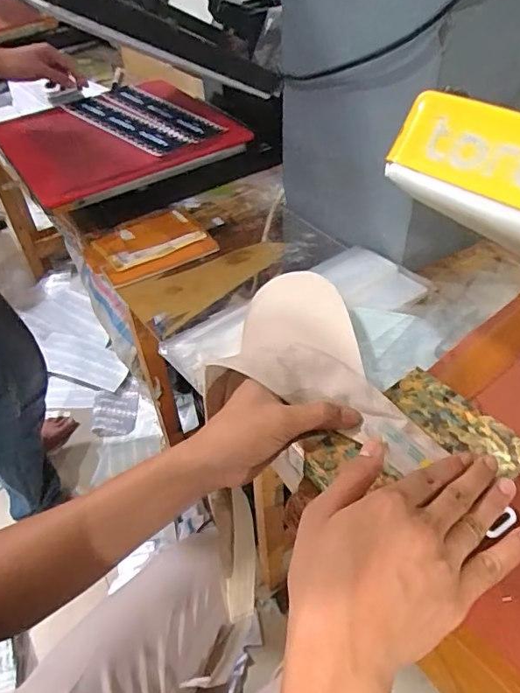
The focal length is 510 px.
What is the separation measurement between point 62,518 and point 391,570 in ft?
0.840

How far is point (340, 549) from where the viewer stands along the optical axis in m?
0.285

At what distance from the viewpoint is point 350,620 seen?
266 mm

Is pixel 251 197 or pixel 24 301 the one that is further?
pixel 24 301

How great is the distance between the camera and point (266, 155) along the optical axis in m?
1.065

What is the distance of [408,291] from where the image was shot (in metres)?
0.733

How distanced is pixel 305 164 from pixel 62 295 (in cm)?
137.4

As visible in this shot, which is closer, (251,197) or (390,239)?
(390,239)

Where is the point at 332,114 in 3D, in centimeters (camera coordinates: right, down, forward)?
(10.8, -34.9, 77.5)

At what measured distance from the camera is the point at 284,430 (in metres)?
0.379

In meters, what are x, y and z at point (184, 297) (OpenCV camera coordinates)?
(-0.116, -0.074, 0.780)

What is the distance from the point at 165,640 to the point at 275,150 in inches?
35.07

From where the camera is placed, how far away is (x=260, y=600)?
116.7 cm

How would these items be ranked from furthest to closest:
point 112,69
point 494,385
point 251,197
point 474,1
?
point 112,69, point 251,197, point 474,1, point 494,385

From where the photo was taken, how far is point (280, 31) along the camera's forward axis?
97.4 cm

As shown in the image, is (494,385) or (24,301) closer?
(494,385)

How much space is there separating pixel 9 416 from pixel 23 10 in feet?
3.823

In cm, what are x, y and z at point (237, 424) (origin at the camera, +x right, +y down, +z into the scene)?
(-1.7, 5.9, 38.8)

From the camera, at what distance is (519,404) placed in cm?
45.2

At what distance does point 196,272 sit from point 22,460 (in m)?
0.737

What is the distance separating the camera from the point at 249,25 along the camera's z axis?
99.7cm

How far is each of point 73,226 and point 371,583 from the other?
886mm

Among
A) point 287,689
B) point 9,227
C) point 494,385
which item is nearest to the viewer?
point 287,689
